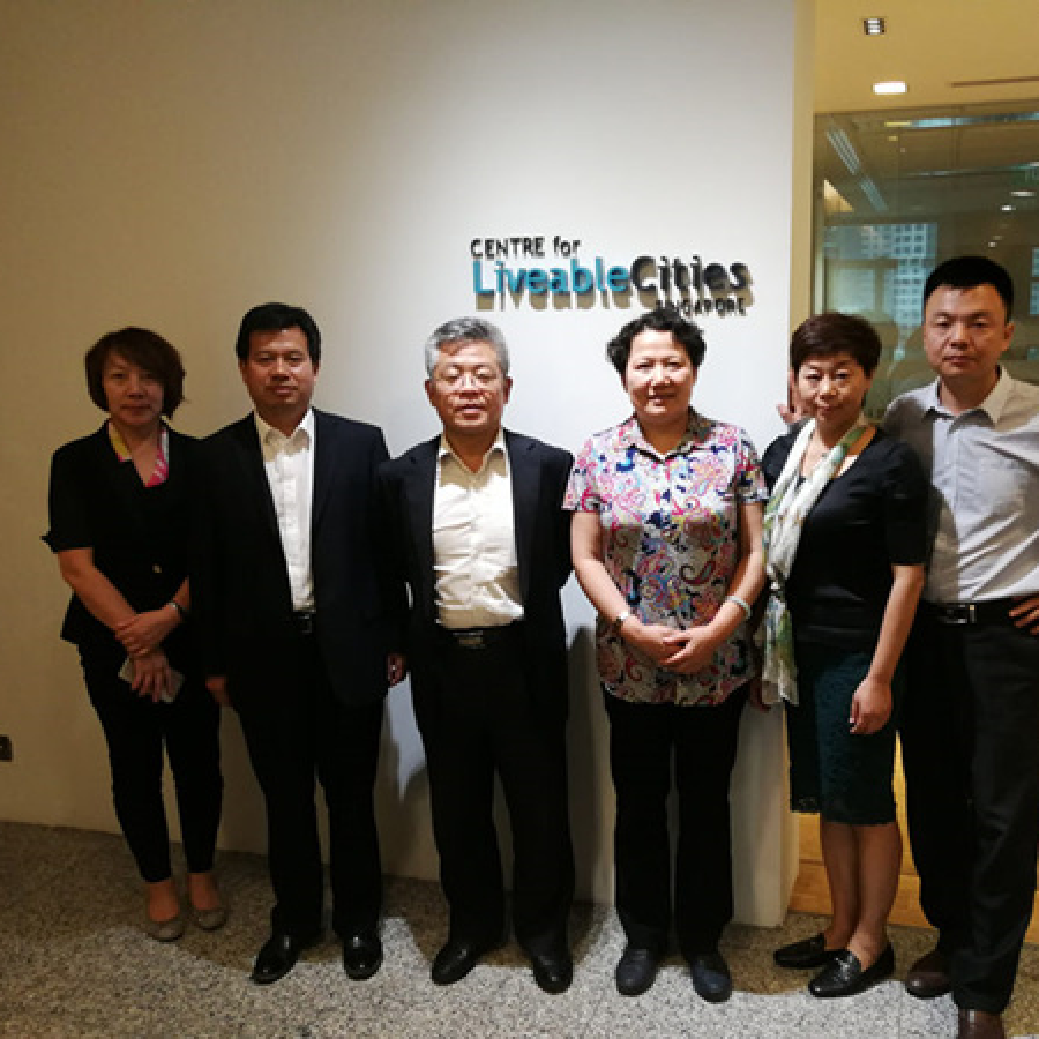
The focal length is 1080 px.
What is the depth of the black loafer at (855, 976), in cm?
265.8
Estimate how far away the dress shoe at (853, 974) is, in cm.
265.8
